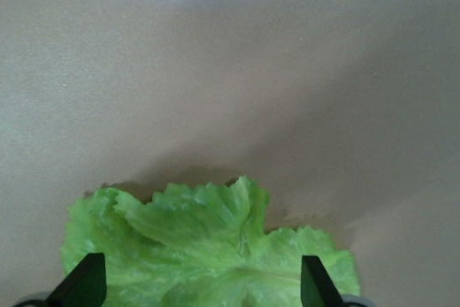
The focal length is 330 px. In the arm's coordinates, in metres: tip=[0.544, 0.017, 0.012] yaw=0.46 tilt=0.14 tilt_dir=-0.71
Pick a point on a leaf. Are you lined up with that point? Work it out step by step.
Leaf: at (209, 269)
Going straight down, the gripper lands at: (206, 257)
Error right in the picture ≈ 0.001 m
Error up in the picture ≈ -0.012 m
Picture right, in the arm's axes = (cos(yaw), sin(yaw)) = (cos(0.46), sin(0.46)) = (0.896, 0.444)
Picture up, in the arm's axes = (-sin(yaw), cos(yaw)) = (-0.444, 0.896)
Move = error right × picture right + error up × picture up = 0.001 × (0.896, 0.444) + (-0.012) × (-0.444, 0.896) = (0.006, -0.010) m
Target = tip + move = (0.544, 0.017) + (0.006, -0.010) = (0.550, 0.007) m
Distance to move = √(0.006² + (-0.010)²) = 0.012 m
Lined up (within 0.02 m)? 0.012 < 0.02, so yes
